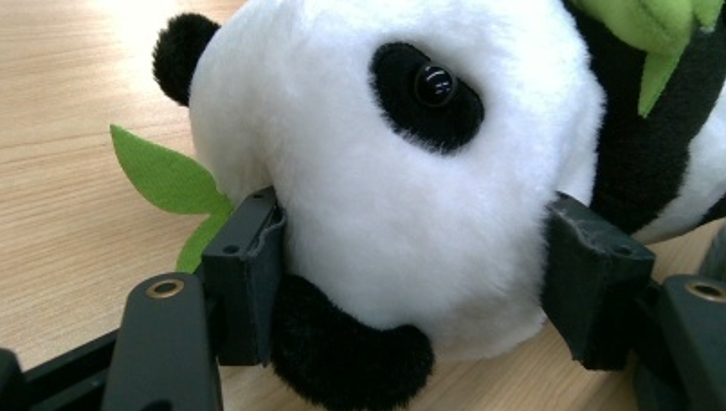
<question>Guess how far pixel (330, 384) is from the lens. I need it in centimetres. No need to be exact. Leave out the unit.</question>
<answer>8</answer>
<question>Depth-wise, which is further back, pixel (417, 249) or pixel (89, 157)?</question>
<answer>pixel (89, 157)</answer>
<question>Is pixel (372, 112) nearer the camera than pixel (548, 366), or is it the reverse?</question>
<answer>pixel (372, 112)</answer>
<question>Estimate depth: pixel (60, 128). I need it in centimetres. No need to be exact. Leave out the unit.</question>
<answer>16</answer>
